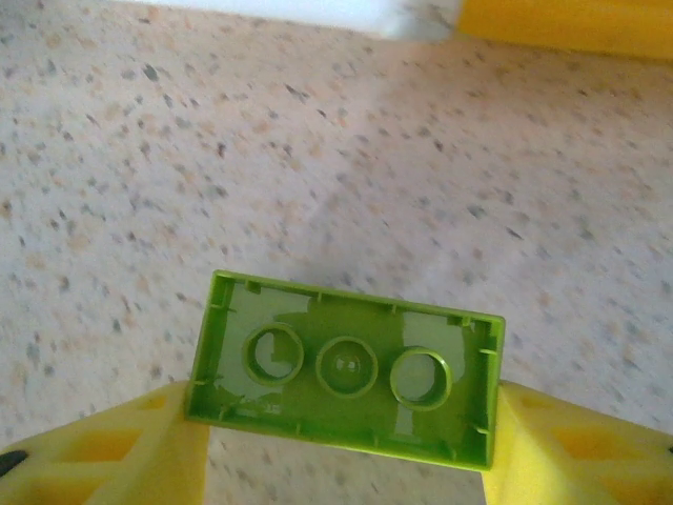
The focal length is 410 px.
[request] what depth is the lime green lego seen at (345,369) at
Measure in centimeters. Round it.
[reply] 9 cm.
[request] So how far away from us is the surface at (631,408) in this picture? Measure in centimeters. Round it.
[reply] 11 cm.
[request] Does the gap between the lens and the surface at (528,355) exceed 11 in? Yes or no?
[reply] No.
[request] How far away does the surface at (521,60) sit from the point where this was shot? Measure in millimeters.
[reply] 120 mm.
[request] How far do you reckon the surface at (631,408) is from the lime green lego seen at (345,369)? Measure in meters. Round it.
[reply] 0.08 m.
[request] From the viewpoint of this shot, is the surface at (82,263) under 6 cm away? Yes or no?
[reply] No.
